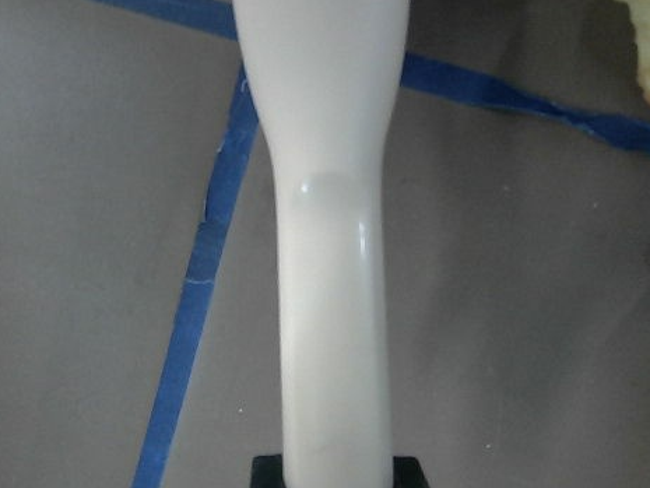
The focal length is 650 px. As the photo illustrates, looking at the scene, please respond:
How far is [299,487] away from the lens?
0.441 feet

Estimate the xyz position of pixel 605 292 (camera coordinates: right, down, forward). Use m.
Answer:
(0.095, 0.017, 0.225)

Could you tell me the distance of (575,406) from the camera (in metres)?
0.24

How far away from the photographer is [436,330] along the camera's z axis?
230 mm

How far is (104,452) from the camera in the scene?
246mm

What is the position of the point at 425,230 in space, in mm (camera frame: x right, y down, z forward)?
(33, -5, 219)

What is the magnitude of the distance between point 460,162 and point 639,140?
0.181ft

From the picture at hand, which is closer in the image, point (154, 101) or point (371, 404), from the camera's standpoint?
point (371, 404)

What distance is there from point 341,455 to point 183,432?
0.414ft

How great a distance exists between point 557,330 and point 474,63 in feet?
0.31

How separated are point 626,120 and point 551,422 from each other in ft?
0.35

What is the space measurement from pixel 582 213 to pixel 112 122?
15.5 centimetres

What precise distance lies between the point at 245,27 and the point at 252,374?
13.3 cm

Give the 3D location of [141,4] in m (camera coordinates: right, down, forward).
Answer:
(-0.056, -0.073, 0.200)

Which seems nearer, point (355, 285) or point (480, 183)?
point (355, 285)

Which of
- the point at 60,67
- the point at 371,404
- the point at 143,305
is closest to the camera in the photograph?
the point at 371,404

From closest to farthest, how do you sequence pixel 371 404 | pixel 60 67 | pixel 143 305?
pixel 371 404 < pixel 60 67 < pixel 143 305

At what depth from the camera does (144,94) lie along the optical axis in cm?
20.8

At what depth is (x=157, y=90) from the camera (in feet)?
0.68

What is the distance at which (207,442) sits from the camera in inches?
9.60

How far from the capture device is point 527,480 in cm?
24.7

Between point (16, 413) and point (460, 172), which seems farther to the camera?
point (16, 413)

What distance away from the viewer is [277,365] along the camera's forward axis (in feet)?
0.77
